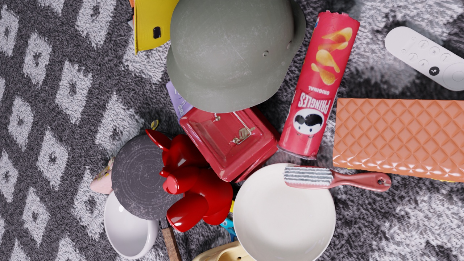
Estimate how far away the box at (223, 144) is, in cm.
64.3
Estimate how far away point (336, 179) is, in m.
0.531
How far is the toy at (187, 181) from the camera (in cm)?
64.8
